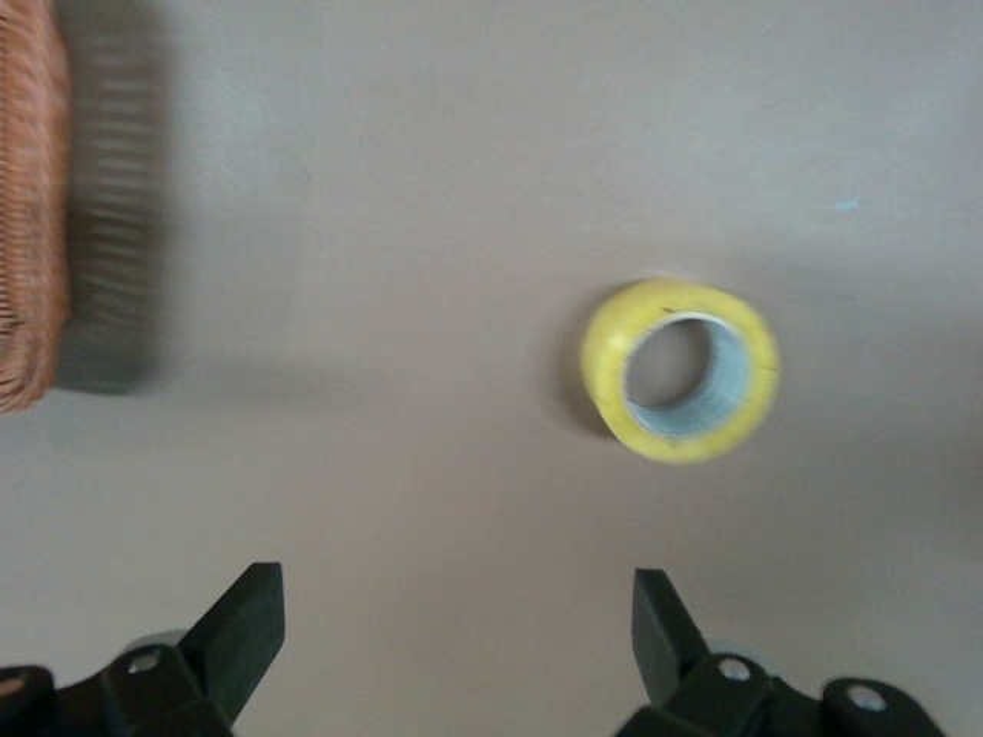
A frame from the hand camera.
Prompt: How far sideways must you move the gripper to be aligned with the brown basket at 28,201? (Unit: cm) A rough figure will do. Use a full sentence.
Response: To line the gripper up with the brown basket at 28,201, it needs to move 22 cm left.

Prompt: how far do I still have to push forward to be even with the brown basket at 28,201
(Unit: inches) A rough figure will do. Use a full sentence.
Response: The remaining forward travel before the fingers are even with the brown basket at 28,201 is 6 in.

